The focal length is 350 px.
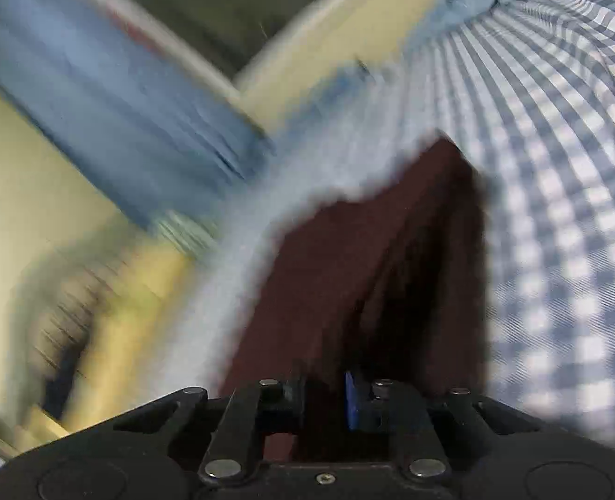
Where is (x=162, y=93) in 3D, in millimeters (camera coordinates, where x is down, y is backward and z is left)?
(-586, -1117, 534)

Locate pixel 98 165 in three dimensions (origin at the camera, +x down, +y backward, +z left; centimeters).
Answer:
(-45.6, -152.9, 107.5)

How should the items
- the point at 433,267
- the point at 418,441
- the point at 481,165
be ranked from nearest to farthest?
1. the point at 418,441
2. the point at 433,267
3. the point at 481,165

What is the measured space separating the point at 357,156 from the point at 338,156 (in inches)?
3.77

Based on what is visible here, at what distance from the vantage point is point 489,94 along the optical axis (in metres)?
0.353

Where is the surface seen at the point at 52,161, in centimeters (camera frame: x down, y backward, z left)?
(-51.7, -148.1, 138.4)

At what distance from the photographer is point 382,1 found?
0.859 metres

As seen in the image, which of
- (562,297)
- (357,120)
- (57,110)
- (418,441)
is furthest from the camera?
(57,110)

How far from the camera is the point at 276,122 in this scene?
1.263m

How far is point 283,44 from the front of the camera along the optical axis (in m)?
1.053

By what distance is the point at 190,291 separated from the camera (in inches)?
37.15

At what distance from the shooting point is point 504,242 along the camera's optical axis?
0.208 metres

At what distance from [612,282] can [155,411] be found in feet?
0.663

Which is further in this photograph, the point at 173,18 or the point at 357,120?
the point at 173,18

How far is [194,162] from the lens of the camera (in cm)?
141.7

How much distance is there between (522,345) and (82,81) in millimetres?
1654

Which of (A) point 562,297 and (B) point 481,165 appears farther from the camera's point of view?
(B) point 481,165

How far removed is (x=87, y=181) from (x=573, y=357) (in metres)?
2.047

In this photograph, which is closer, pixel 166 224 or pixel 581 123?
pixel 581 123

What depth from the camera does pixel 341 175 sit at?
55.8 cm

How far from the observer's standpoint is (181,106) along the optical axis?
3.765 feet

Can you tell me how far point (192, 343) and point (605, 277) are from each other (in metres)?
0.641

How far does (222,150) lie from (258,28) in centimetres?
50.6
